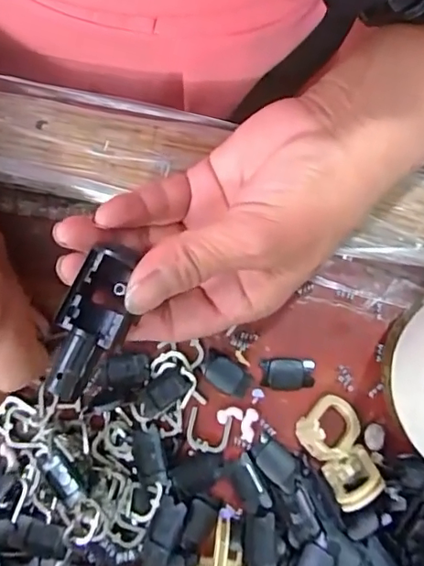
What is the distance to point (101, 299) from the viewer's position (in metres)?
0.213

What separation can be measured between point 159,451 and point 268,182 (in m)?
0.133

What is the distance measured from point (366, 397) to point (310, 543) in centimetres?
6.4

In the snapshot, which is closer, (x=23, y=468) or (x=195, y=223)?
(x=195, y=223)

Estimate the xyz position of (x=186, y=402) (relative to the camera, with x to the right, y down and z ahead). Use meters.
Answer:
(-0.012, 0.052, 0.257)

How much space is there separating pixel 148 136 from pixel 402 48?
0.116 meters

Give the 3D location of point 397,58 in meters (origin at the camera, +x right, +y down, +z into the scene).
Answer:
(0.070, -0.084, 0.191)

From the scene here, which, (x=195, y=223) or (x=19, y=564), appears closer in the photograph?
(x=195, y=223)

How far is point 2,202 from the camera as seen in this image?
10.18 inches

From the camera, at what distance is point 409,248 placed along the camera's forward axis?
9.50 inches

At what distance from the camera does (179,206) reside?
21.5cm

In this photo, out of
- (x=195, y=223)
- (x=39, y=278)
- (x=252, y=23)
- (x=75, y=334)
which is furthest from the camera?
(x=39, y=278)

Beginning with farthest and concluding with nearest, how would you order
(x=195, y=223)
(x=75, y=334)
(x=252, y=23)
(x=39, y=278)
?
(x=39, y=278) > (x=252, y=23) > (x=195, y=223) > (x=75, y=334)

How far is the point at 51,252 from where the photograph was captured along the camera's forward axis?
266mm

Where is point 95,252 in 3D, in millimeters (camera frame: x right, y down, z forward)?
(-43, -12, 200)

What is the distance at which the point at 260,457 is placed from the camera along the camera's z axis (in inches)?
10.04

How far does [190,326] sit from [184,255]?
0.039 metres

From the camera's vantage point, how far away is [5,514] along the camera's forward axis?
25.0cm

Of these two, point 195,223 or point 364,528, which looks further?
point 364,528

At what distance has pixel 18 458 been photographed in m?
0.258

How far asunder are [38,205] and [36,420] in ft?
0.323

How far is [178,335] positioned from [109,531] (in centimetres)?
9.9

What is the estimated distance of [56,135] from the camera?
0.807 ft
